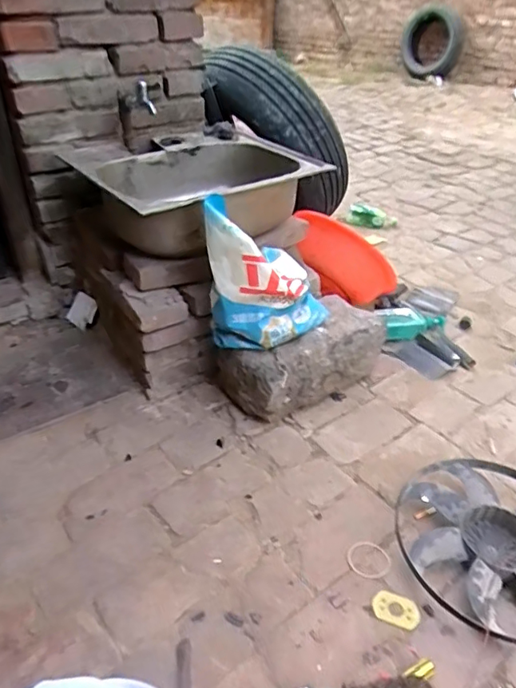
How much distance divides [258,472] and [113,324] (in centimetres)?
54.7

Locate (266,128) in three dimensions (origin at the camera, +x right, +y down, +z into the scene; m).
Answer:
(0.023, -0.579, 1.412)

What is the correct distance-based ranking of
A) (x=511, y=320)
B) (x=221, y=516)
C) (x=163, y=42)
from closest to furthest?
1. (x=221, y=516)
2. (x=163, y=42)
3. (x=511, y=320)

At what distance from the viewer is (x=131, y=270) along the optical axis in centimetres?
116.8

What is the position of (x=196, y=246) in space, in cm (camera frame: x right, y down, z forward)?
(-13.2, -20.8, 111.7)

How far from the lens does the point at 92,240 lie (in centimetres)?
127.2

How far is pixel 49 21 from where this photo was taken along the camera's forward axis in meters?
1.130

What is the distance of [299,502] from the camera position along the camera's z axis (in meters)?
1.033

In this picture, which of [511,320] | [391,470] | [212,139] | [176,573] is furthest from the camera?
[511,320]

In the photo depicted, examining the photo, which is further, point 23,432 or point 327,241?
point 327,241

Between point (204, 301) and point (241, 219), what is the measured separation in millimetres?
206

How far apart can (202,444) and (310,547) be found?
0.326m

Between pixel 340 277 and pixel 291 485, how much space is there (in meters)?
0.600

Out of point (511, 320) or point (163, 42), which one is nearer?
point (163, 42)

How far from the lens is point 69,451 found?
1.140 metres

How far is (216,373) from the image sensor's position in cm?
128.4

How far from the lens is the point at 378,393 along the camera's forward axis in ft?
4.282

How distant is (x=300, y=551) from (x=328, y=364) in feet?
1.351

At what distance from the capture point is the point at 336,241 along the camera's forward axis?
1416 mm

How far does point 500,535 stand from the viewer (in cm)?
94.3

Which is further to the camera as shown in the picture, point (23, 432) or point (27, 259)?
point (27, 259)

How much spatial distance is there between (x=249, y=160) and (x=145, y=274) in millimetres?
440

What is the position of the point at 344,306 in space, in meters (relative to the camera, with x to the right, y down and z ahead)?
(0.216, -0.095, 1.310)
